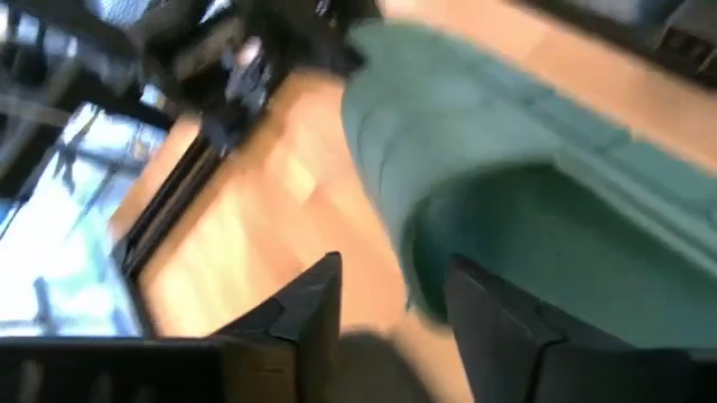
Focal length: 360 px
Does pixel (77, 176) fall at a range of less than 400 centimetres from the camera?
yes

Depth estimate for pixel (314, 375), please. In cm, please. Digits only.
6.3

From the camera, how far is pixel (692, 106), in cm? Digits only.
32.1

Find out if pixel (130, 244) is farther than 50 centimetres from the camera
yes

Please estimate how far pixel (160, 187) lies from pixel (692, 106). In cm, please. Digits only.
77.0

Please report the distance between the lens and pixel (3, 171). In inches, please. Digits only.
32.0

